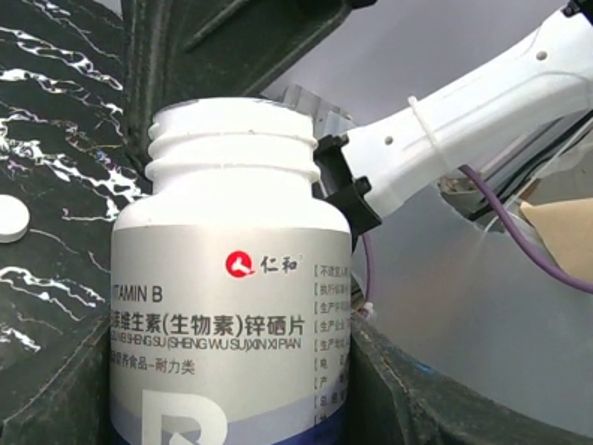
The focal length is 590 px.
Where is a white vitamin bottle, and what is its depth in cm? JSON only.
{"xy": [234, 298], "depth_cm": 10.1}
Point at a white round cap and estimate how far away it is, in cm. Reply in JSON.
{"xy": [0, 219], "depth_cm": 47.2}
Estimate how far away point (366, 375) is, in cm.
11.0
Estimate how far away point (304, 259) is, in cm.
10.5
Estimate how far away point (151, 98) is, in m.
0.16
